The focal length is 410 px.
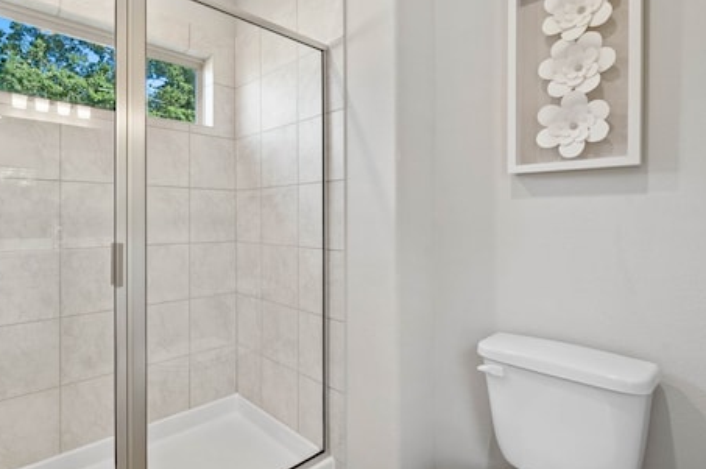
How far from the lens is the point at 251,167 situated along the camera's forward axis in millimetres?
1809

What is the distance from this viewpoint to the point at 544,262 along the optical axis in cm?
142

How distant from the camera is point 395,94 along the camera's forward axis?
1.46 meters

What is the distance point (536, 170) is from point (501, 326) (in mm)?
546

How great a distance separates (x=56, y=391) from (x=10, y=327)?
31 centimetres

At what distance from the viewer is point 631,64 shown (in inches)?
47.4

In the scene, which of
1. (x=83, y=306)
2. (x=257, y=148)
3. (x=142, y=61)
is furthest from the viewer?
(x=257, y=148)

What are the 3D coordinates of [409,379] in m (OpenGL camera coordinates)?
(0.19, -0.52, -1.56)

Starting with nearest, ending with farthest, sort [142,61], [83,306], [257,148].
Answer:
[142,61]
[83,306]
[257,148]

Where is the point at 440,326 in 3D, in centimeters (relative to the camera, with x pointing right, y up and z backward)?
(32, -35, -166)

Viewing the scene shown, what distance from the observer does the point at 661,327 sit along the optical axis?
125 centimetres

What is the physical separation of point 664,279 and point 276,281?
135 cm

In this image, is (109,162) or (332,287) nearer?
(109,162)

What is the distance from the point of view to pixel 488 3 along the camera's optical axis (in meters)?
1.48

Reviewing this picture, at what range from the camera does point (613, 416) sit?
3.80 ft

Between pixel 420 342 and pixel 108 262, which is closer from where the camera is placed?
pixel 108 262

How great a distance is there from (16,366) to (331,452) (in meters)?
1.28

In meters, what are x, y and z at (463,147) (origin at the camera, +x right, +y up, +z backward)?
(0.40, 0.33, -1.56)

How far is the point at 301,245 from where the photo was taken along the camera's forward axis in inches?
70.5

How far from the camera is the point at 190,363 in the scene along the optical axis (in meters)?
1.74

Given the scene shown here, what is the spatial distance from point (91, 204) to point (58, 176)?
0.68ft

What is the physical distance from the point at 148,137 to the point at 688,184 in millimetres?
1566

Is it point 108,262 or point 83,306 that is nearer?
point 108,262
